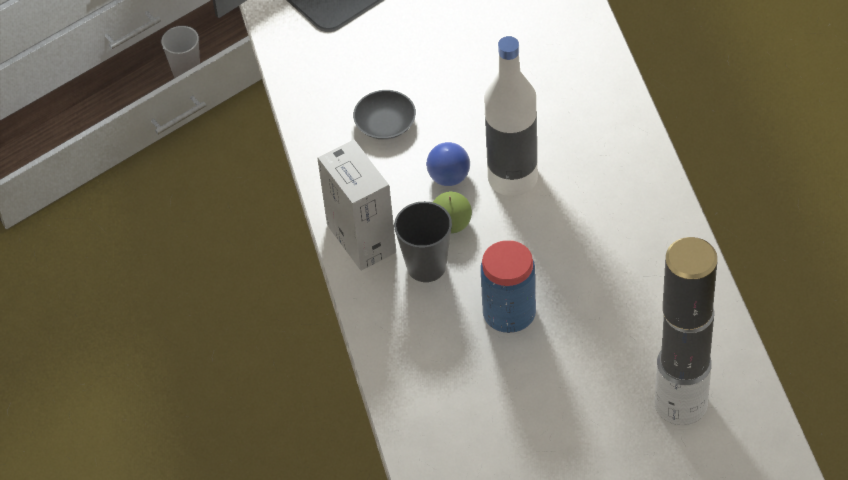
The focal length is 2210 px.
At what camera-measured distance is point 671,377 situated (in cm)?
299.5

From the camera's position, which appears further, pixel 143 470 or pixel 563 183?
pixel 143 470

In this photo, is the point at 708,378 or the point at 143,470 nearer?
the point at 708,378

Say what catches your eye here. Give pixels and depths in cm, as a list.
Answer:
- bowl [384,114]: 343.6 cm
- ball [448,164]: 330.0 cm

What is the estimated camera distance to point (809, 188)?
13.594 feet

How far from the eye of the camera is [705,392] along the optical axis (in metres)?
3.032

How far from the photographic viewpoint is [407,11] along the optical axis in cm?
356.8

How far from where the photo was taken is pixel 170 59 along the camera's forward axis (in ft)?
14.052

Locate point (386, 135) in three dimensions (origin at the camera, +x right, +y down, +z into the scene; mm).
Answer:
(-58, -161, 3411)

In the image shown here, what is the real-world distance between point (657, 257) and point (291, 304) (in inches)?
39.03

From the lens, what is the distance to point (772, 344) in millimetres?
3940

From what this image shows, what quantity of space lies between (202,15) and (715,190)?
42.51 inches

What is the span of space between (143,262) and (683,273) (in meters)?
1.572

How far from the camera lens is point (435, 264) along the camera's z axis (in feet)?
10.520

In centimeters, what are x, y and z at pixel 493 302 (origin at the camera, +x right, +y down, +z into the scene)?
(9.8, 8.8, 312.9)

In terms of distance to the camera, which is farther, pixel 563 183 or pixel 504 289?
pixel 563 183

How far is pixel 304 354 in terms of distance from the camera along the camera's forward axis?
3979mm

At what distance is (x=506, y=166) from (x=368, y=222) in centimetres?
23.6
